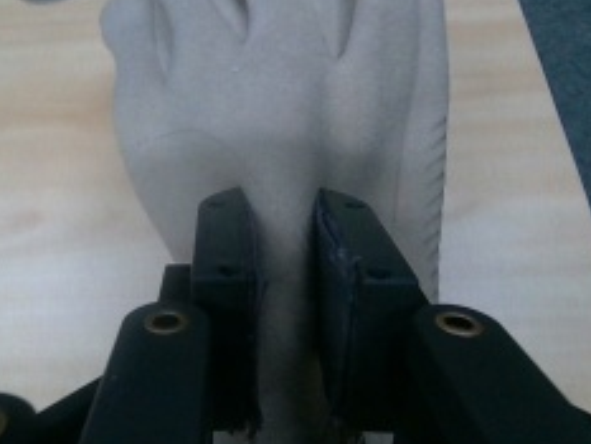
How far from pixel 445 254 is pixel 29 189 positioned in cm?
17.8

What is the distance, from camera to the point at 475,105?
257mm

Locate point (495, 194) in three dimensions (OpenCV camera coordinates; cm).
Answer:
(8.0, -1.1, 23.5)

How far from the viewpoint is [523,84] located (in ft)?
0.863

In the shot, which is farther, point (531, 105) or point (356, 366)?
point (531, 105)

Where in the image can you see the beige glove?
(285, 87)

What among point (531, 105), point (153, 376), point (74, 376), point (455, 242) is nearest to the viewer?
point (153, 376)

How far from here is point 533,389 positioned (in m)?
0.062

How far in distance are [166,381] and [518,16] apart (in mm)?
282

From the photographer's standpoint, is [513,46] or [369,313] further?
[513,46]

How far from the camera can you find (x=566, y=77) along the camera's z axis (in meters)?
1.074

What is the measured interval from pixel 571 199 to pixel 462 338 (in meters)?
0.188

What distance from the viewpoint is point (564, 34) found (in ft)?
3.700

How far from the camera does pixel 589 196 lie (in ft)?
3.123

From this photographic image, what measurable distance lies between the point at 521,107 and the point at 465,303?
0.099 metres

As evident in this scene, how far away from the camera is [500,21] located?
28.3 cm

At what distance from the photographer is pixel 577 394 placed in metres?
0.197

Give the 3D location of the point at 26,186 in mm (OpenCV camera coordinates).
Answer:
(-121, -16, 234)
